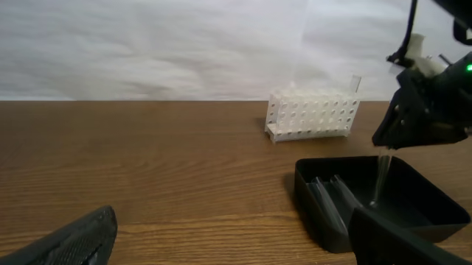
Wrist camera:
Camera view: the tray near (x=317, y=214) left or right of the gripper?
Right
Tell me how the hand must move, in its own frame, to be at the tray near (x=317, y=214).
Right: 101 millimeters, down: 144 millimeters and forward: 148 millimeters
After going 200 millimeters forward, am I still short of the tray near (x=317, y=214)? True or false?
False
